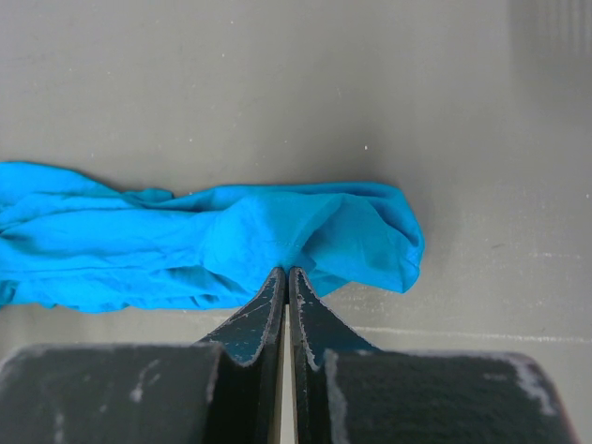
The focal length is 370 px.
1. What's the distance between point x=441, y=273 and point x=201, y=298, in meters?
It's about 0.200 meters.
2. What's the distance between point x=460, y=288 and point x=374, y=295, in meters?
It's about 0.063 meters.
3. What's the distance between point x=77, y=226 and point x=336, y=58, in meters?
It's about 0.279 meters.
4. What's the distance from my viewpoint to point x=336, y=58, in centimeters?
28.6 centimeters or so.
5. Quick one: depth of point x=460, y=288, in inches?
Point x=460, y=288 sits about 10.5 inches away.
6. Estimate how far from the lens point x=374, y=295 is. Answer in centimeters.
Its depth is about 29.2 centimeters.
